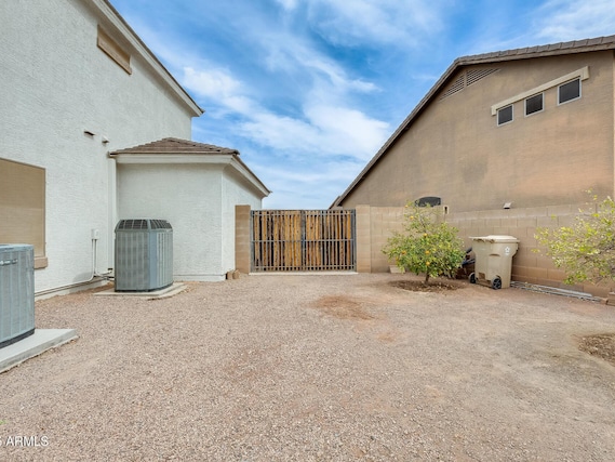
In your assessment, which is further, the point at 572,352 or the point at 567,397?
the point at 572,352

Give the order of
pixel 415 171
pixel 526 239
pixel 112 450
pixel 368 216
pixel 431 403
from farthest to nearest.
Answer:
pixel 415 171 > pixel 368 216 > pixel 526 239 > pixel 431 403 > pixel 112 450

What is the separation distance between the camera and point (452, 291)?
7.00m

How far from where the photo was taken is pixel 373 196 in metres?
17.7

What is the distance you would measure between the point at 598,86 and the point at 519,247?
477 cm

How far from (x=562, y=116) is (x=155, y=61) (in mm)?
12668

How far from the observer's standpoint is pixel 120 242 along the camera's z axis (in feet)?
20.7

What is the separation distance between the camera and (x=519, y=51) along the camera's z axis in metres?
9.37

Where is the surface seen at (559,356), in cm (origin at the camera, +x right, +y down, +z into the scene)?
(283, 141, 326)

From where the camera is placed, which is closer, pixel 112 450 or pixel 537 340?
pixel 112 450

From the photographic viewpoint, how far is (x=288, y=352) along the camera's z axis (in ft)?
11.3

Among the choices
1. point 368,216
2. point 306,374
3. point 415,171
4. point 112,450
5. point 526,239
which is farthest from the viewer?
point 415,171

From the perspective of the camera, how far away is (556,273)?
264 inches

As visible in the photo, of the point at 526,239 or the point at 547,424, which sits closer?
the point at 547,424

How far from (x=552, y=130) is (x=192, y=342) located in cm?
1084

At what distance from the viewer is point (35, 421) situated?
221 cm

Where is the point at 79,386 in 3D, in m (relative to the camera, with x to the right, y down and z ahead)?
(-1.99, 1.36, 2.70)

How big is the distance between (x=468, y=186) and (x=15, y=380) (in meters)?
12.6

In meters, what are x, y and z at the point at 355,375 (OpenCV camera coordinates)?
(0.46, 1.38, 2.83)

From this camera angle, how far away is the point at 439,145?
1285cm

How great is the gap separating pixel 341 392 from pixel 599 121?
9878mm

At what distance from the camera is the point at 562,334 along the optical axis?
13.1 ft

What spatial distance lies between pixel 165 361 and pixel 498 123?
1194 cm
